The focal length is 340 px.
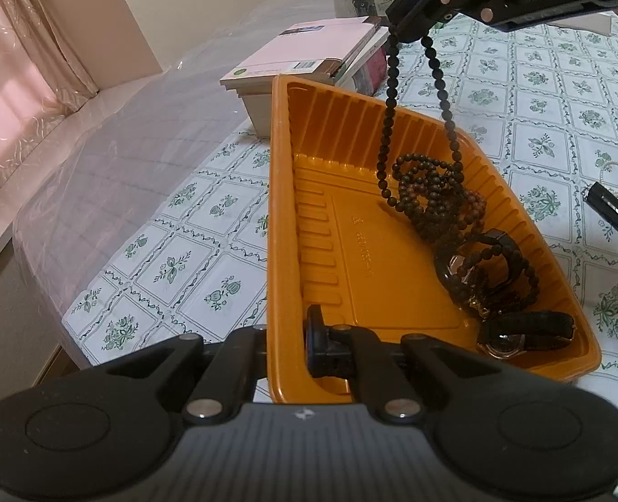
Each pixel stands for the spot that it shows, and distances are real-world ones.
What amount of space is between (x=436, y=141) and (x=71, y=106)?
5.706 ft

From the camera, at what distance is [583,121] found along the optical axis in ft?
1.053

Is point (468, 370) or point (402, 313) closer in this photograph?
point (468, 370)

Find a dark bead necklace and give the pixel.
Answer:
(390,92)

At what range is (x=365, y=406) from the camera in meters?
0.064

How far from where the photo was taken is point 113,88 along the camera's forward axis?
1233mm

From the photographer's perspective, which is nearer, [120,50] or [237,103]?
[237,103]

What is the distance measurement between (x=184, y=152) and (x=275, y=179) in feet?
1.430

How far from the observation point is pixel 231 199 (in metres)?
0.409

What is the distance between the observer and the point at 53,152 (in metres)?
0.986

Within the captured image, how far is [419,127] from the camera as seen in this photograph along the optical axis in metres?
0.301

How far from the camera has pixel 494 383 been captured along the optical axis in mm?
65

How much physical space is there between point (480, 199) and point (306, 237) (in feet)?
0.505

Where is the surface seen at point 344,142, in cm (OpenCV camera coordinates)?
(3.3, -9.8, 29.5)

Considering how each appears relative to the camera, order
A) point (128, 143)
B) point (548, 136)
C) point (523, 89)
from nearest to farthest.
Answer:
point (548, 136) → point (523, 89) → point (128, 143)

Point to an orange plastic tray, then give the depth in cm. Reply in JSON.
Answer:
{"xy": [322, 195], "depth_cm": 26.8}

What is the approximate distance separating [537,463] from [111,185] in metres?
0.674

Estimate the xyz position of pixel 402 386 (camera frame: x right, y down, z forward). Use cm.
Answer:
(2.1, 3.1, 7.1)

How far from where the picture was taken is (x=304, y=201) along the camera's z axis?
0.834ft
